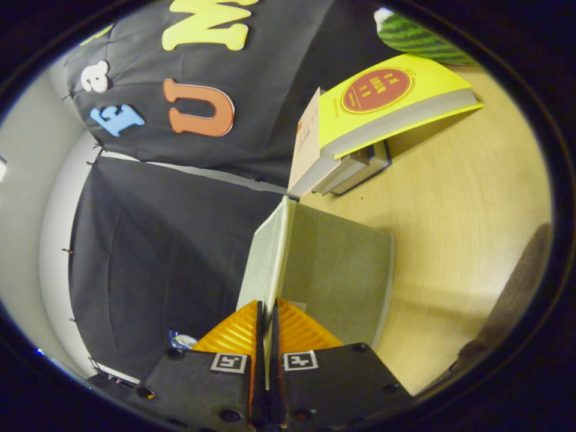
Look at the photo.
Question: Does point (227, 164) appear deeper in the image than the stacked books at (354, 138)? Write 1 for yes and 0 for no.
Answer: 1

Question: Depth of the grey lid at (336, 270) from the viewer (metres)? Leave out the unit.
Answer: 0.170

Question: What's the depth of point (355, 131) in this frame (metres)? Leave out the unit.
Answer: 0.227

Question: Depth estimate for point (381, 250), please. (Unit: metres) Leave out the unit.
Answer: 0.204

